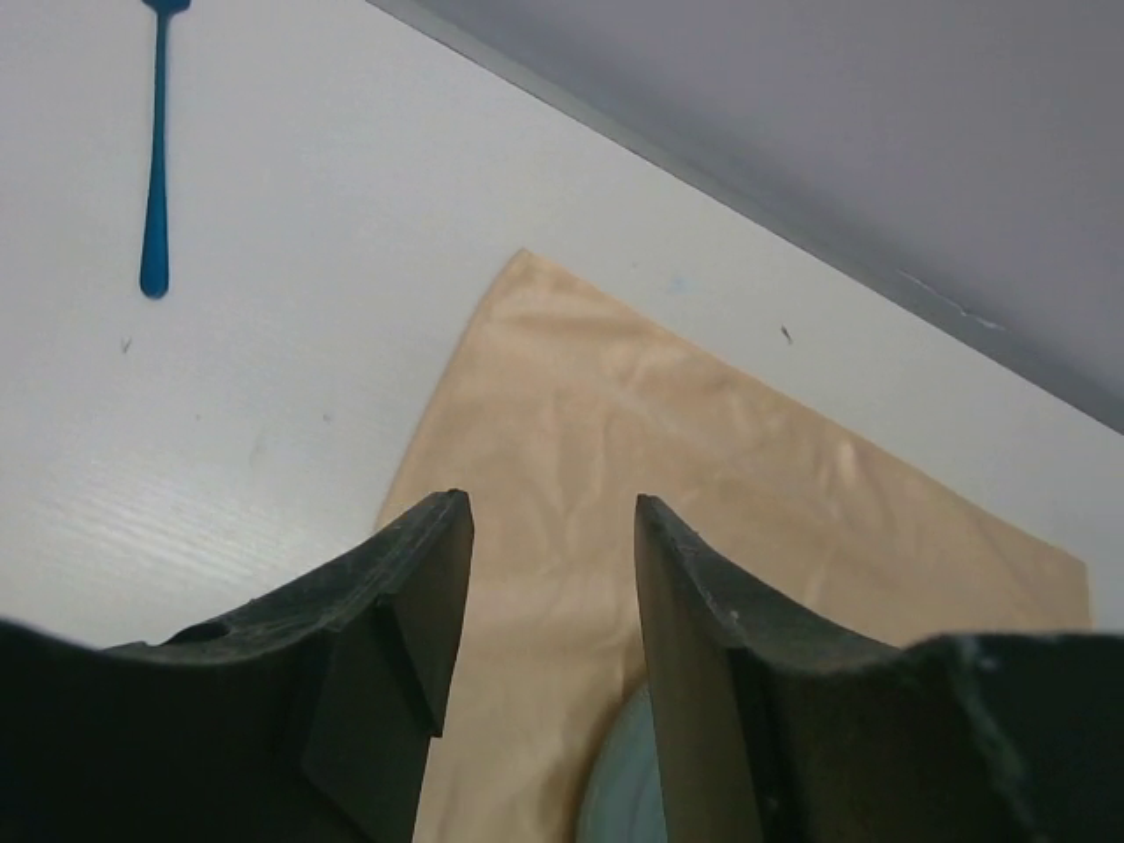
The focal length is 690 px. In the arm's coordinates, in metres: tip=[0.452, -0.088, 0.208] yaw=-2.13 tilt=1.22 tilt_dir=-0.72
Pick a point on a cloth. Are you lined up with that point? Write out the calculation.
Cloth: pixel (571, 408)
Spot straight below the gripper: (401, 572)
Error right in the image ~ 0.084 m
Error up in the image ~ 0.092 m
Image right, in the arm's axes = (cos(yaw), sin(yaw)) = (cos(-2.13), sin(-2.13)) = (-0.531, -0.848)
Image up, in the arm's axes = (-sin(yaw), cos(yaw)) = (0.848, -0.531)
Move = error right * image right + error up * image up = 0.084 * (-0.531, -0.848) + 0.092 * (0.848, -0.531) = (0.033, -0.120) m
New position = tip + move = (0.452, -0.088) + (0.033, -0.120) = (0.485, -0.208) m
Length of the move = sqrt(0.033**2 + (-0.120)**2) = 0.124 m
Lined up (within 0.02 m)? 0.124 >= 0.02, so no
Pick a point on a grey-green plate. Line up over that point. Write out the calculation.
Grey-green plate: pixel (622, 806)
Spot straight below the gripper: (401, 572)
Error right in the image ~ 0.111 m
Error up in the image ~ -0.106 m
Image right, in the arm's axes = (cos(yaw), sin(yaw)) = (cos(-2.13), sin(-2.13)) = (-0.531, -0.848)
Image up, in the arm's axes = (-sin(yaw), cos(yaw)) = (0.848, -0.531)
Move = error right * image right + error up * image up = 0.111 * (-0.531, -0.848) + (-0.106) * (0.848, -0.531) = (-0.149, -0.038) m
New position = tip + move = (0.452, -0.088) + (-0.149, -0.038) = (0.303, -0.126) m
Length of the move = sqrt((-0.149)**2 + (-0.038)**2) = 0.154 m
Lined up before the move (within 0.02 m)? 0.154 >= 0.02, so no
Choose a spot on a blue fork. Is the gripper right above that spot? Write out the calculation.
Blue fork: pixel (153, 253)
Spot straight below the gripper: (401, 572)
Error right in the image ~ -0.126 m
Error up in the image ~ 0.139 m
Image right, in the arm's axes = (cos(yaw), sin(yaw)) = (cos(-2.13), sin(-2.13)) = (-0.531, -0.848)
Image up, in the arm's axes = (-sin(yaw), cos(yaw)) = (0.848, -0.531)
Move = error right * image right + error up * image up = -0.126 * (-0.531, -0.848) + 0.139 * (0.848, -0.531) = (0.185, 0.033) m
New position = tip + move = (0.452, -0.088) + (0.185, 0.033) = (0.637, -0.055) m
Length of the move = sqrt(0.185**2 + 0.033**2) = 0.188 m
Lined up (within 0.02 m)? 0.188 >= 0.02, so no
